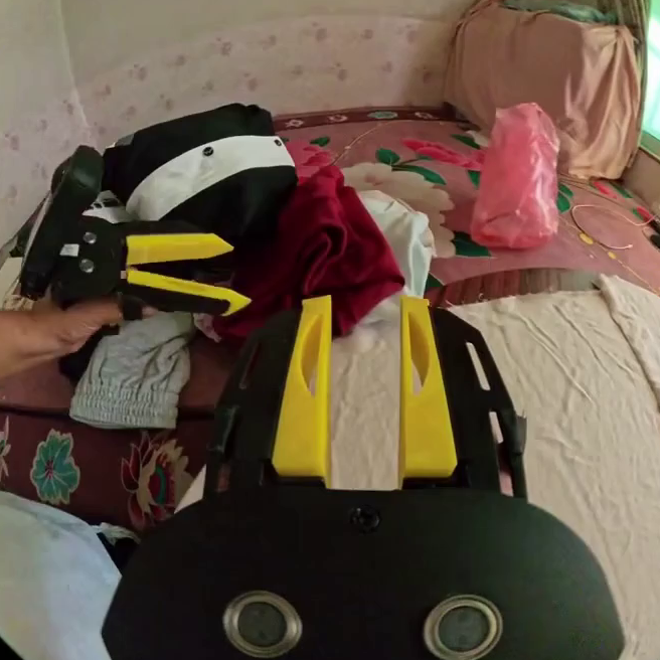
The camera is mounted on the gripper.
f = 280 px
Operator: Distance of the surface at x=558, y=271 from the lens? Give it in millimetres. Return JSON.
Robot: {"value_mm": 393}
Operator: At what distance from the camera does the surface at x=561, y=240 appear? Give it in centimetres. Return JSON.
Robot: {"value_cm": 54.3}
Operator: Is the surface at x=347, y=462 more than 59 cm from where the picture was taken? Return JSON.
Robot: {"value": false}
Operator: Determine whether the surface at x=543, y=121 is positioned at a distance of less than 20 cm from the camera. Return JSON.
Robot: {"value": false}
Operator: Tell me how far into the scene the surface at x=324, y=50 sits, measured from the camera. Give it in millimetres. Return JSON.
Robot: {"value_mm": 960}
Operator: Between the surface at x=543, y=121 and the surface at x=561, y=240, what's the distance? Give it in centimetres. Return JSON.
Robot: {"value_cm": 31.2}
